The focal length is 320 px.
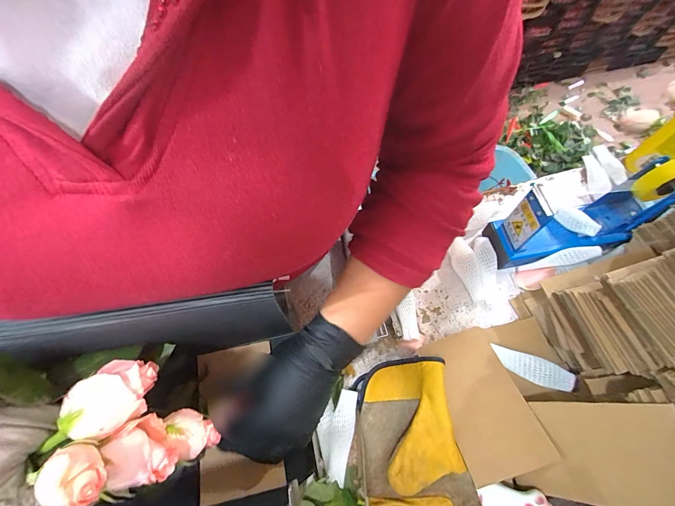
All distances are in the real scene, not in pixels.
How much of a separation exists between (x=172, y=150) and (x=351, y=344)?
200 millimetres

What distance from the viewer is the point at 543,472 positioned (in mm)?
292

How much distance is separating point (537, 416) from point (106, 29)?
41.8 cm

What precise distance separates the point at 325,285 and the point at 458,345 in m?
0.183

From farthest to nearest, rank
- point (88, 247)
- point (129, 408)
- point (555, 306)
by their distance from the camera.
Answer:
1. point (555, 306)
2. point (129, 408)
3. point (88, 247)

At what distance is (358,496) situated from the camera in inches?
12.55

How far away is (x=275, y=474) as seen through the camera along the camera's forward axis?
0.304 m

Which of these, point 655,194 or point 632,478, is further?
point 655,194

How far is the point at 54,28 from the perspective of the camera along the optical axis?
115mm

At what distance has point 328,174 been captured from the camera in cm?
16.0

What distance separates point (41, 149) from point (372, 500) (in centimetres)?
36.4

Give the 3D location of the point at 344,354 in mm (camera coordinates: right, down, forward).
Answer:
(5, 86, 267)

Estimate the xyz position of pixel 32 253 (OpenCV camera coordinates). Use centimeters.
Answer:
(-13.5, 0.0, 14.0)

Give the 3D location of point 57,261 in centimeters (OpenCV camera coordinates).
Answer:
(-12.7, 0.4, 14.4)

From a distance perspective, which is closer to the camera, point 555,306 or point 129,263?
point 129,263

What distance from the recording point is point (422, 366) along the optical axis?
13.51 inches

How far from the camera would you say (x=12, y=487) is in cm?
17.7

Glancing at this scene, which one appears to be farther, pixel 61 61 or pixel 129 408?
pixel 129 408

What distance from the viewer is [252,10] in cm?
11.3

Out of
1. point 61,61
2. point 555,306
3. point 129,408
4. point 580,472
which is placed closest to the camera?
point 61,61

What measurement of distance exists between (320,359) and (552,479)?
0.788ft

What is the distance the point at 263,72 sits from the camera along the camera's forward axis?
0.125 meters

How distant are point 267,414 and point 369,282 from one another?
0.145 metres
